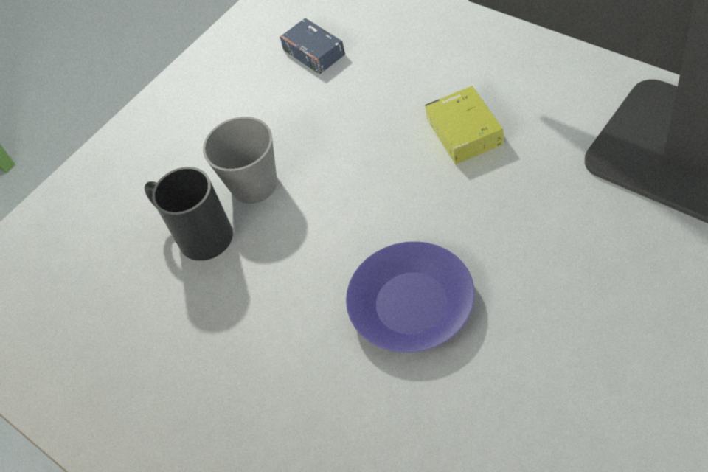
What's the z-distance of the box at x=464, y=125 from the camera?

42.6 inches

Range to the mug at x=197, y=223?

39.7 inches

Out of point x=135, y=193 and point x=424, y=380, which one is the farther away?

Point x=135, y=193

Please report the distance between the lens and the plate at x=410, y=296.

38.7 inches

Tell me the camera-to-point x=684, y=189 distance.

39.4 inches

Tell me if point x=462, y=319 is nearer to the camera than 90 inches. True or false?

True

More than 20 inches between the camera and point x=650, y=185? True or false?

True

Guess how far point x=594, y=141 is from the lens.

41.8 inches

